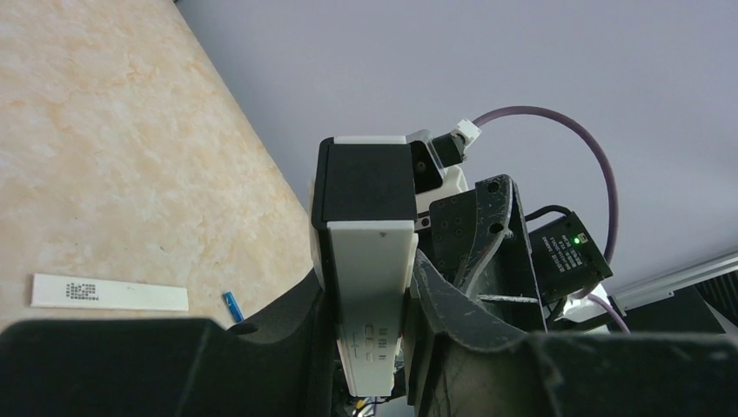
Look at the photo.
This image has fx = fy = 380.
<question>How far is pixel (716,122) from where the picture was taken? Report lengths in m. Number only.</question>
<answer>0.691</answer>
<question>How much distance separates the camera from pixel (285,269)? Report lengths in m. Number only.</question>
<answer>0.646</answer>
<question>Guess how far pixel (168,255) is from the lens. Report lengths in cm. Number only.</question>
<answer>44.5</answer>
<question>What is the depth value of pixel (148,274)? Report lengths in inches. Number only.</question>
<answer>16.1</answer>
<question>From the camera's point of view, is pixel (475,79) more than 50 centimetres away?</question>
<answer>yep</answer>
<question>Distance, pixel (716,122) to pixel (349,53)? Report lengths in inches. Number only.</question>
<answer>27.8</answer>
